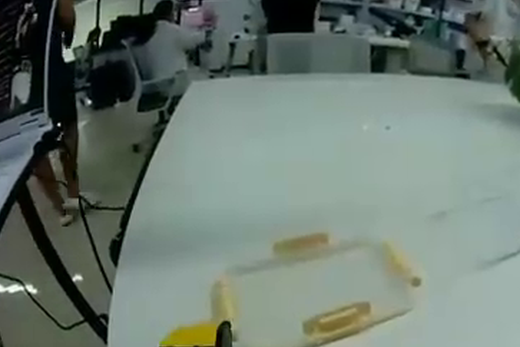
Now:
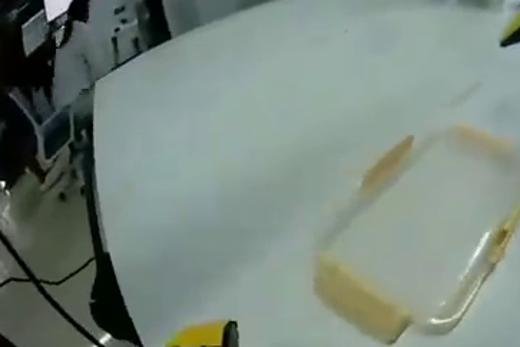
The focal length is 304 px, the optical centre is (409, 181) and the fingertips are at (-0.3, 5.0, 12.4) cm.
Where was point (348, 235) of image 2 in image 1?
[251, 278]
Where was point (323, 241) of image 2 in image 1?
[233, 271]
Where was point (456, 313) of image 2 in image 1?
out of view
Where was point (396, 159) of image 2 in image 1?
[309, 245]
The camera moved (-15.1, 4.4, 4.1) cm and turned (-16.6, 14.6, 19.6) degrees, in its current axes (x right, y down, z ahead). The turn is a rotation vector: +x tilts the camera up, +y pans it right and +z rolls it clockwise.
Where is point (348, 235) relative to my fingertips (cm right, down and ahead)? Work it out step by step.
Same point in image 1: (251, 278)
Lens distortion: too large to triangulate
Depth by eye ≈ 20.5 cm
Right of the camera ≈ -4.2 cm
Down from the camera ≈ 3.8 cm
Offset = (right, down, depth) − fingertips = (-4.2, 3.8, 20.5) − (-0.3, 5.0, 12.4) = (-3.9, -1.2, 8.1) cm
Would closing now pinch that exact spot? no
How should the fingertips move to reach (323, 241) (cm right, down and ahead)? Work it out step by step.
Same point in image 1: (233, 271)
Lens distortion: too large to triangulate
Depth by eye ≈ 20.0 cm
Right of the camera ≈ -5.9 cm
Down from the camera ≈ 4.1 cm
Offset = (right, down, depth) − fingertips = (-5.9, 4.1, 20.0) − (-0.3, 5.0, 12.4) = (-5.6, -0.9, 7.6) cm
Would closing now pinch that exact spot? no
